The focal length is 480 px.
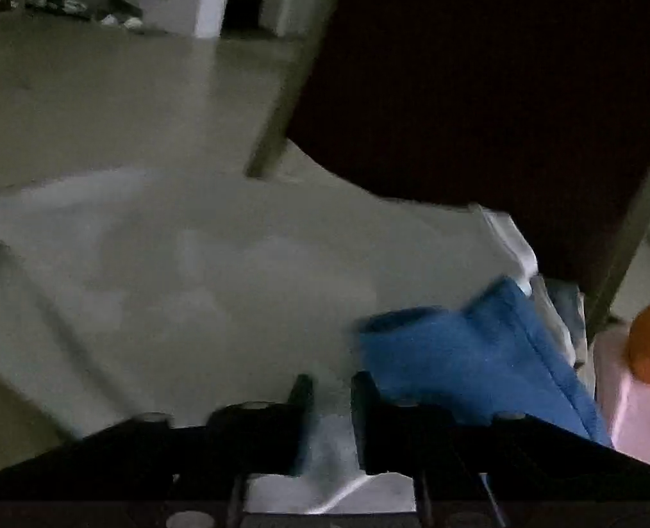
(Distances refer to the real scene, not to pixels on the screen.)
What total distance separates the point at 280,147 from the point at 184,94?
6.169 ft

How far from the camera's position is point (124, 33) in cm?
305.6

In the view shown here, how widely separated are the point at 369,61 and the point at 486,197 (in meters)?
0.160

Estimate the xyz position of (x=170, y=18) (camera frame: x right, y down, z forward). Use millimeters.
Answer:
(-1132, -1793, 3033)

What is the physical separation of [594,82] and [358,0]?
22.2 centimetres

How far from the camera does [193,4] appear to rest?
9.574 ft

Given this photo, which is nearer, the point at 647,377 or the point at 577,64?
the point at 577,64

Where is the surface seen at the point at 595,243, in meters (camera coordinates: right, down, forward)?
(0.222, -0.017, 0.346)

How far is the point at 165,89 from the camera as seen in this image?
6.936 feet

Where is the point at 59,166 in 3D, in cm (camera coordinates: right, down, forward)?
(-89.6, -33.0, 141.3)

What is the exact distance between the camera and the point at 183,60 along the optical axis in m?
2.579

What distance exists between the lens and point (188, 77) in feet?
7.587

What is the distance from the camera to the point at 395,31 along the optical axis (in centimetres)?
38.5

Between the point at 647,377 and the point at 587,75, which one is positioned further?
the point at 647,377

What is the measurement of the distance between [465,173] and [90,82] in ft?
7.593

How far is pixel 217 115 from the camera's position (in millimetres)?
1939

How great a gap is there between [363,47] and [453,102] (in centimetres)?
9.8

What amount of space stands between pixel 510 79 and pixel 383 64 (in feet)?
0.370

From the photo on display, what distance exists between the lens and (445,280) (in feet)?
0.684

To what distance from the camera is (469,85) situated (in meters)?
0.368

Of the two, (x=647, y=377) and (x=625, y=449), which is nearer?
(x=625, y=449)
